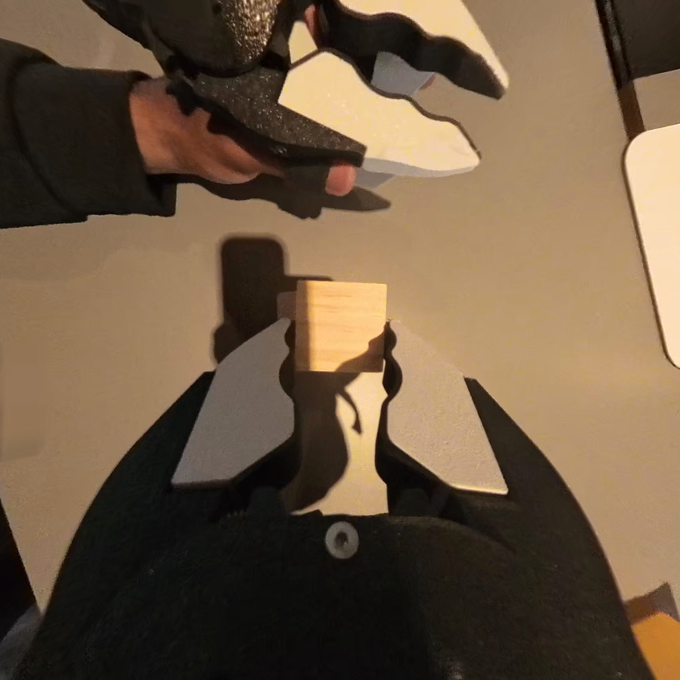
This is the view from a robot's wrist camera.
Prompt: Answer this for the image: point (319, 32) closer to the camera than point (408, 278)?
(A) Yes
(B) No
Response: (A)

Prompt: distance camera point (658, 412)
(A) 17 cm
(B) 27 cm
(C) 64 cm
(D) 41 cm
Response: (B)

Prompt: Check which of point (194, 264) and point (468, 33) is farther from the camera.
(A) point (468, 33)
(B) point (194, 264)
Response: (B)

Prompt: how far is point (408, 278) from point (468, 33) in real life
(A) 21 cm
(B) 14 cm
Response: (B)

